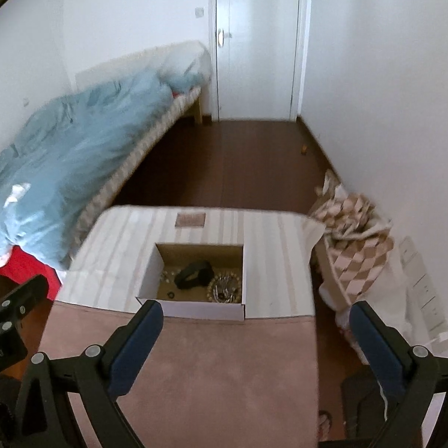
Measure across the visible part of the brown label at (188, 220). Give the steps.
True size: about 7.6 cm
Endpoints: (175, 220), (205, 220)
Apparent size = 205 - 175 = 30 px
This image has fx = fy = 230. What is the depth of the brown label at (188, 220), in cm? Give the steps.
Distance = focal length * true size / apparent size = 230 * 7.6 / 30 = 58.3 cm
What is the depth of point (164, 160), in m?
1.655
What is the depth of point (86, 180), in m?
0.537
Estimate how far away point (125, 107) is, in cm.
93.1
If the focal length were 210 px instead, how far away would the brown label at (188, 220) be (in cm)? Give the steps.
Distance = focal length * true size / apparent size = 210 * 7.6 / 30 = 53.2 cm
